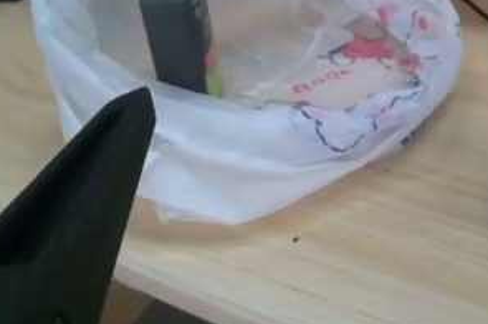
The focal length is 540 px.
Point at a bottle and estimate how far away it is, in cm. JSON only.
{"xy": [174, 10], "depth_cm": 36.0}
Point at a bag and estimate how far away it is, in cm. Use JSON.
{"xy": [333, 12], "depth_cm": 52.8}
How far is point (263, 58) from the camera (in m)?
0.492
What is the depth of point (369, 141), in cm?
34.3
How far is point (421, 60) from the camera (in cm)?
42.7
